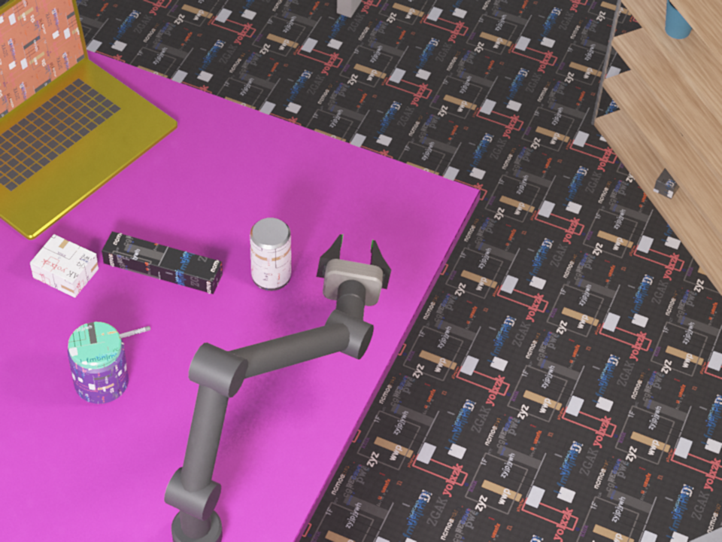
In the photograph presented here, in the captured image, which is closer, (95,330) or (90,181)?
(95,330)

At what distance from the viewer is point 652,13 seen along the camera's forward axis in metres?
3.402

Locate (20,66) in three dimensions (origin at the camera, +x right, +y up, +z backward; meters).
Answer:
(-0.604, 0.362, -2.853)

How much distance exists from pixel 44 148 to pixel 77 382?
0.528 metres

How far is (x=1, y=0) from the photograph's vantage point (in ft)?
12.954

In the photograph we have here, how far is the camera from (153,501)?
96.26 inches

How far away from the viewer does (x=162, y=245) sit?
2.694 metres

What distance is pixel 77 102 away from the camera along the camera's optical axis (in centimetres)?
291.6

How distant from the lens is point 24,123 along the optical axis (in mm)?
2882

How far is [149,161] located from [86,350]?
0.499m

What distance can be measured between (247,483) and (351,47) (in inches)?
65.69

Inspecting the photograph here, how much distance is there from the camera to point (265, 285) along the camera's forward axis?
2.675 m

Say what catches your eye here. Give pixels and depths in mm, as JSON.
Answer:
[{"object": "jar", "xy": [98, 363], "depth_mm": 2459}, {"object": "laptop", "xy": [62, 117], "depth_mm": 2894}]

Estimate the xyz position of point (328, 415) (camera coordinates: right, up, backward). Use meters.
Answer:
(-0.052, -0.228, -2.548)

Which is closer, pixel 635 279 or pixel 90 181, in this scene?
pixel 90 181

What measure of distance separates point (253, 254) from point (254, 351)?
417mm

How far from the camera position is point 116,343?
2.481 meters

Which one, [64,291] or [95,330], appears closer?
[95,330]
